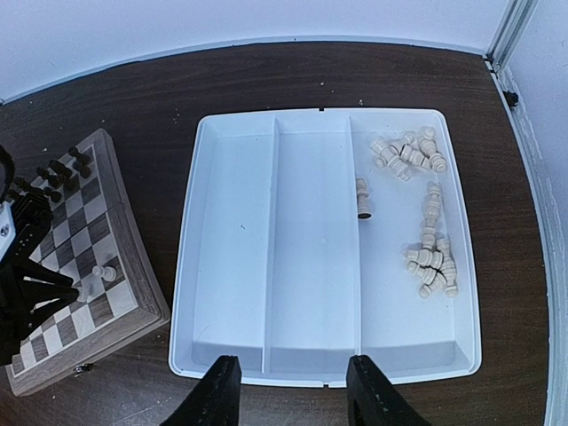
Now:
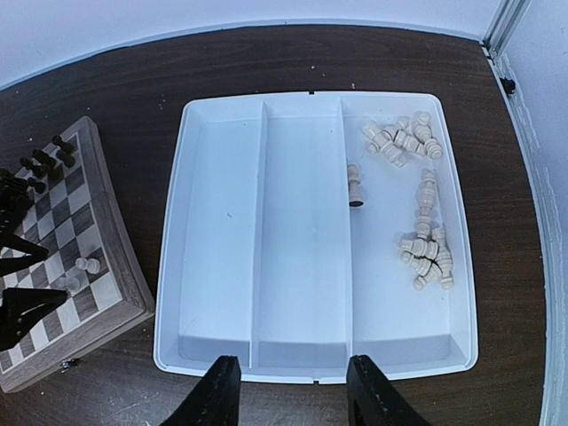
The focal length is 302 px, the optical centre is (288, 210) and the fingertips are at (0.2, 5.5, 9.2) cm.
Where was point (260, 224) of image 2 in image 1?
[273, 235]
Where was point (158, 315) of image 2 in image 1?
[174, 322]
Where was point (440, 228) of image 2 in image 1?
[445, 239]
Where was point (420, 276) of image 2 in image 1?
[425, 285]
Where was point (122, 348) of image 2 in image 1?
[136, 353]
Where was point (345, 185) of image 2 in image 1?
[354, 198]
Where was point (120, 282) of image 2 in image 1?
[136, 290]
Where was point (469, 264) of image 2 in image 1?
[473, 273]
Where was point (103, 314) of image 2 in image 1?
[118, 321]
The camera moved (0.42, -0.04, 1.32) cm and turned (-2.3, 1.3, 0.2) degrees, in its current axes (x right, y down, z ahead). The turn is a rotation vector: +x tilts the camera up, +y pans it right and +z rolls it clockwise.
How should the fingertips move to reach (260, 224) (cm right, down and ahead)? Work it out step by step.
In image 1: (273, 235)
Lens distortion: small
Corrected for the turn = (273, 235) rotated by (2.3, -1.3, -0.2) degrees = (266, 223)
Parallax in x = 266 - 260 = 6 px, too small to triangulate
Estimated depth ≈ 28.3 cm
Right of the camera = (x - centre x) * depth / focal length = (260 - 288) * 28.3 / 302 = -2.6 cm
Down from the camera = (y - centre y) * depth / focal length = (224 - 210) * 28.3 / 302 = 1.3 cm
Offset = (right, down, depth) - fingertips = (-2.6, 1.3, 28.3) - (0.2, 5.5, 9.2) = (-2.8, -4.2, 19.1) cm
If I closed now, would that point be between the fingertips? no
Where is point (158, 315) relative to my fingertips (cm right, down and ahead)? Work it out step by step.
In image 1: (174, 322)
Lens distortion: too large to triangulate
Estimated depth ≈ 23.0 cm
Right of the camera ≈ -11.1 cm
Down from the camera ≈ 9.0 cm
Offset = (right, down, depth) - fingertips = (-11.1, 9.0, 23.0) - (0.2, 5.5, 9.2) = (-11.3, 3.5, 13.8) cm
If I closed now, would that point be between the fingertips? no
